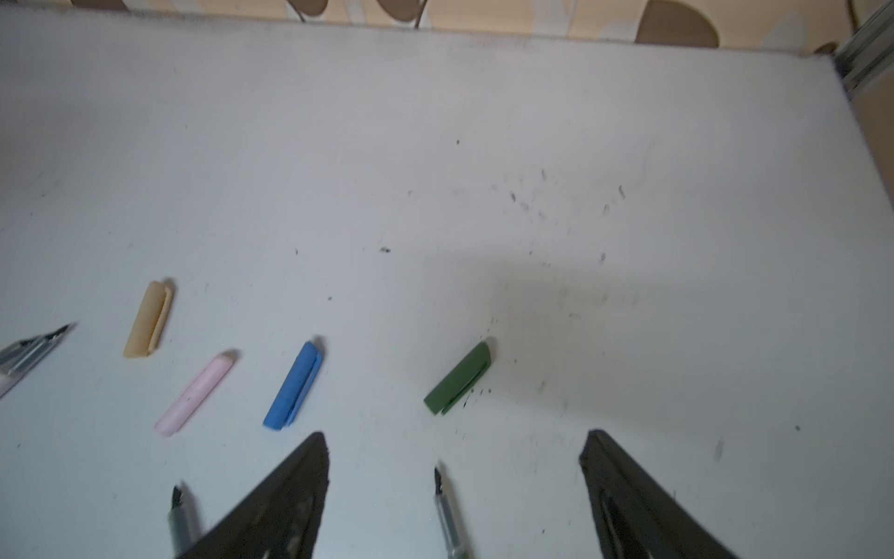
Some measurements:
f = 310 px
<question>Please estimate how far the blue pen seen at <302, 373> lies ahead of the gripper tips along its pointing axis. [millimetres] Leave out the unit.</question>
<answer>110</answer>
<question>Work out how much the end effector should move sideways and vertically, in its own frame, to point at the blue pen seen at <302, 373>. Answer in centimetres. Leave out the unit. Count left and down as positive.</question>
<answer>[11.0, 7.6]</answer>
